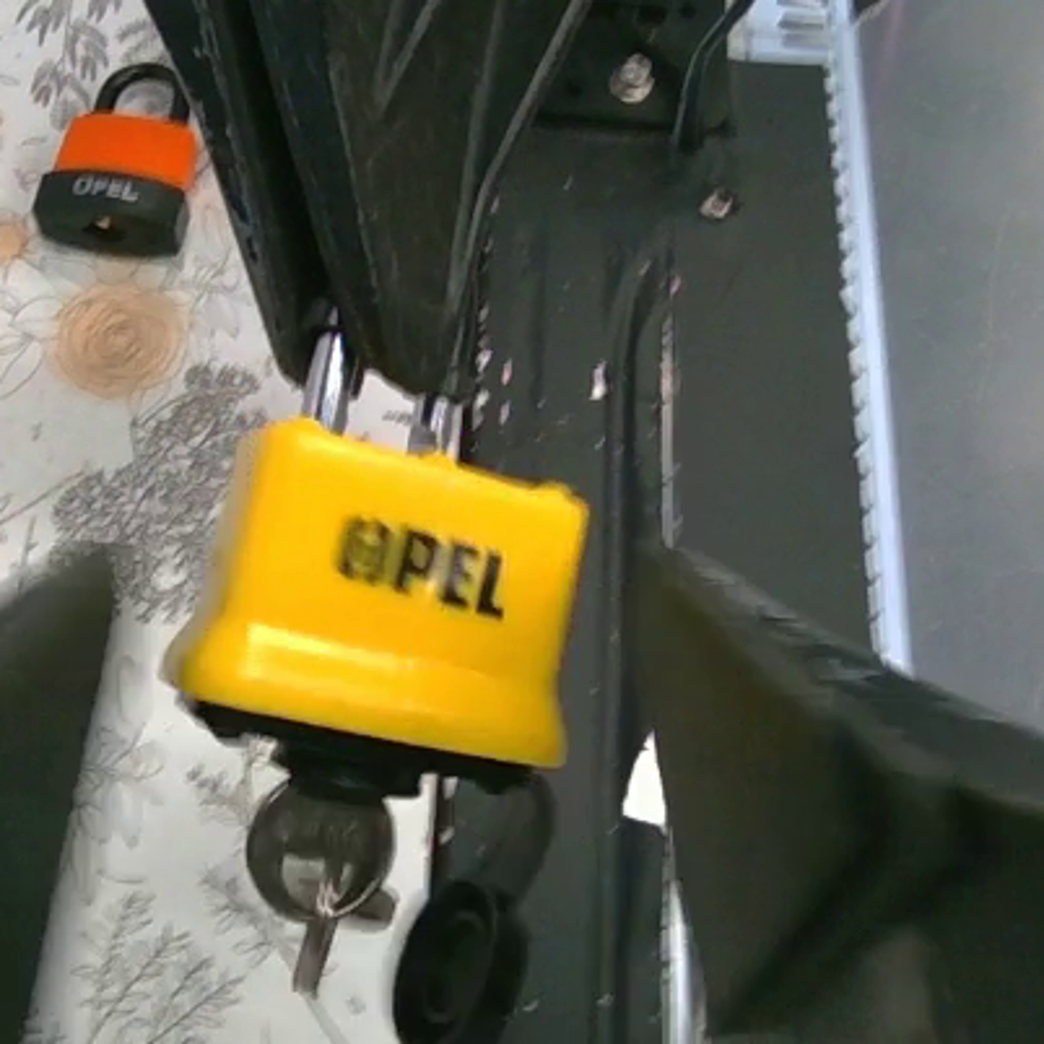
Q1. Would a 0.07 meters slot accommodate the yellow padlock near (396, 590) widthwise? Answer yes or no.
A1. yes

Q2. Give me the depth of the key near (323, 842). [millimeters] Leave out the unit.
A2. 133

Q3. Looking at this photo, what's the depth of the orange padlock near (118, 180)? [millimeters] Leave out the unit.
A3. 344

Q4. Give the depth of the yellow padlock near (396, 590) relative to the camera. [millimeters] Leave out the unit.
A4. 129

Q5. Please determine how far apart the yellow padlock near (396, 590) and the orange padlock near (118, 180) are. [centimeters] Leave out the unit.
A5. 25.1

